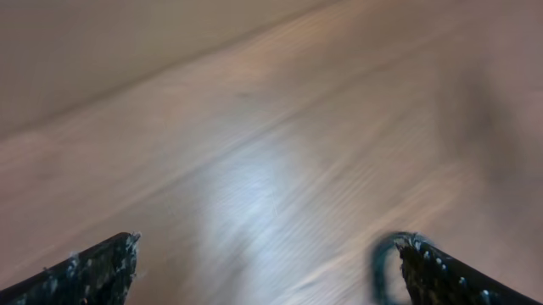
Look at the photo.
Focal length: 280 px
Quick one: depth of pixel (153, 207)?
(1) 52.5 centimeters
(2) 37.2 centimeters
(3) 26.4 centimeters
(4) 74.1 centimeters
2
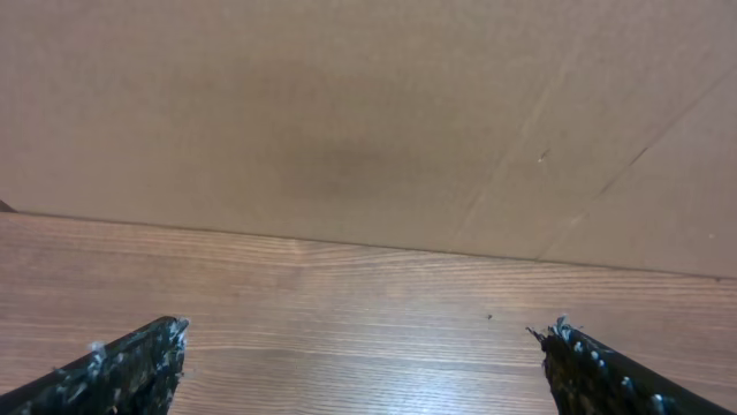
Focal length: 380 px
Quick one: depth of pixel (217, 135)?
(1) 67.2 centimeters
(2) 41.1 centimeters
2
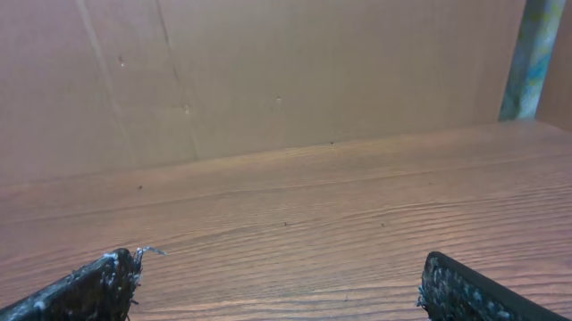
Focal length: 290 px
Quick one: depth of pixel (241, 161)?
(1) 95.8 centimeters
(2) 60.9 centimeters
2
